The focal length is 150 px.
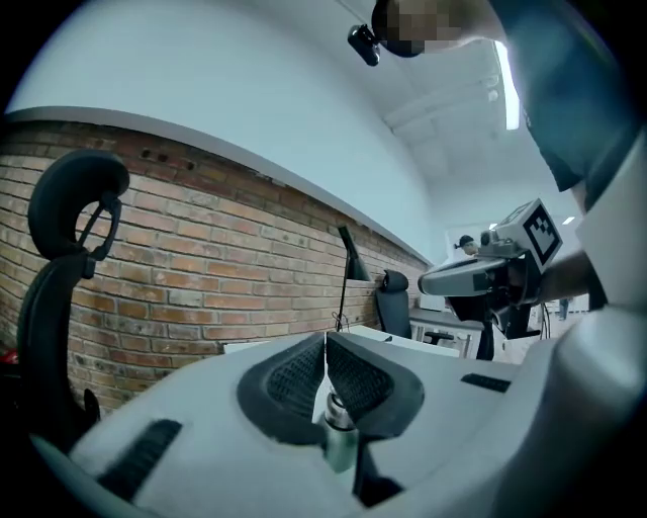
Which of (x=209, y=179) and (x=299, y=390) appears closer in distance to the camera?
(x=299, y=390)

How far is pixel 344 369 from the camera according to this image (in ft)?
0.278

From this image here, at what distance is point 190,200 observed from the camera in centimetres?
41.0

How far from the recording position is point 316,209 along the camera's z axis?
2.593 feet

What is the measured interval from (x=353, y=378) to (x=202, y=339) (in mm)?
602

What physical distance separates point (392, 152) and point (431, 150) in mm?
1231

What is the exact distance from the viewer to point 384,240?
4.276 ft

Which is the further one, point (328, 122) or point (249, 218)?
point (328, 122)

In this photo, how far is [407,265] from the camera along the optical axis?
1712 millimetres

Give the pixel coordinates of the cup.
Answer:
(339, 414)

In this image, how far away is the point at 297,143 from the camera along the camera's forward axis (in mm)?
554

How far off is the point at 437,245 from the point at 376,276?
2005 mm

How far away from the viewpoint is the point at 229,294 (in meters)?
0.500

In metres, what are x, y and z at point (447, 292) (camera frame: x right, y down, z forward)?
(0.132, 0.036, 0.139)

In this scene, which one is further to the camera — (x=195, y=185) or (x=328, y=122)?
(x=328, y=122)

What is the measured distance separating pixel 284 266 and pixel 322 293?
0.876 ft

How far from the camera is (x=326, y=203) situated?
83.7 centimetres

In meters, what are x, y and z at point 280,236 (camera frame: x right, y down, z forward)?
(-0.198, -0.104, 0.650)
